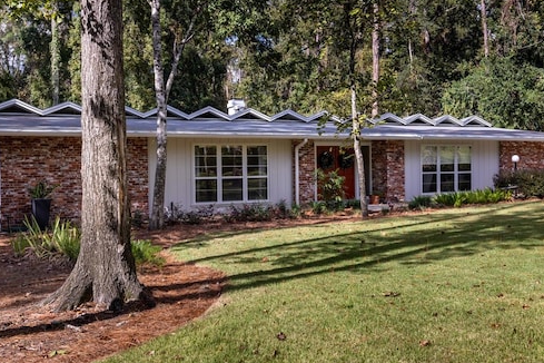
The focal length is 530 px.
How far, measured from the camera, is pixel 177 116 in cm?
1851

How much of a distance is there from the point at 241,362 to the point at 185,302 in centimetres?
203

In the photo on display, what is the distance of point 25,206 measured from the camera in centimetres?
1300

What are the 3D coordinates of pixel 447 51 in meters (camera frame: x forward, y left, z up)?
(32.29, -10.86, 8.01)

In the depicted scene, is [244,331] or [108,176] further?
[108,176]

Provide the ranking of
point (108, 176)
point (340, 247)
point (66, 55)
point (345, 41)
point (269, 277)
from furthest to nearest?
point (66, 55) > point (345, 41) > point (340, 247) > point (269, 277) > point (108, 176)

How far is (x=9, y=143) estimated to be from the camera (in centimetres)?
1283

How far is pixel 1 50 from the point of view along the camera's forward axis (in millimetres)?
36481

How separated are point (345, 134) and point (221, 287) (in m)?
11.3

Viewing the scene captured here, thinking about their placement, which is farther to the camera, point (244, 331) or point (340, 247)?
point (340, 247)

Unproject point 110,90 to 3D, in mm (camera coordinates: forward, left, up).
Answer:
(5730, 1724, 971)

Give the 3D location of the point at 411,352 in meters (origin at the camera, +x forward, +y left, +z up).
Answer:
(4.15, -1.09, -1.34)

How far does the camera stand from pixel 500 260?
770 cm

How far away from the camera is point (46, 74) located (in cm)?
3102

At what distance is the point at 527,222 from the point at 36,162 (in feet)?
38.3

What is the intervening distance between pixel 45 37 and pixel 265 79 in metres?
13.7

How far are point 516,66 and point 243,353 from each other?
26.7 meters

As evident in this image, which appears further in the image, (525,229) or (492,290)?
(525,229)

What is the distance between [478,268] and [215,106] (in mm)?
24923

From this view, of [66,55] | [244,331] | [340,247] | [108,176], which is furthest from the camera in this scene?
[66,55]

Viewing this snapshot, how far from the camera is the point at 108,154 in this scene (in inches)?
225

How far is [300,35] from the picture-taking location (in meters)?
17.2

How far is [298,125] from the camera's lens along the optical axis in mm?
17828
